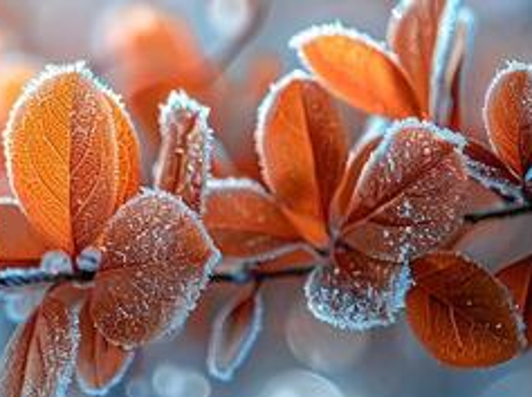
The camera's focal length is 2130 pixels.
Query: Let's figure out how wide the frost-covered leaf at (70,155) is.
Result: 1.6 centimetres
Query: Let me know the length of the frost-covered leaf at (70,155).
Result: 2.3 centimetres
